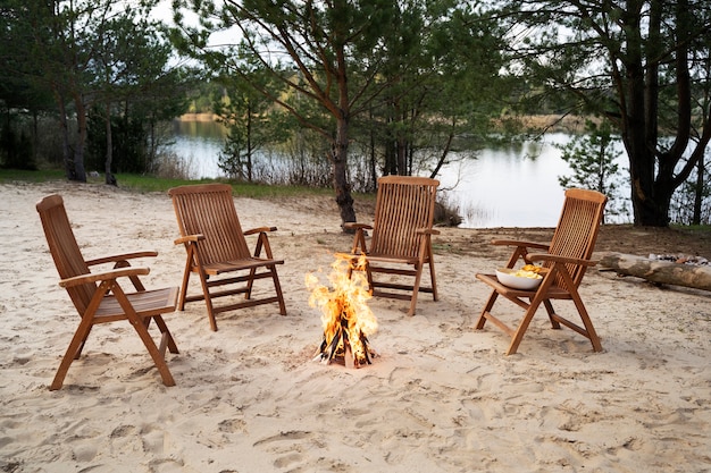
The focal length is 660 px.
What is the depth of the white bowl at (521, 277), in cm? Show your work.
Edge pixels: (495, 274), (541, 281)
Physical span ≈ 28.5 cm
Span in the image = √((541 - 495)² + (281 - 274)²) = 47 px
Distance = focal length × physical span / span in the image = 660 × 28.5 / 47 = 400.2 cm
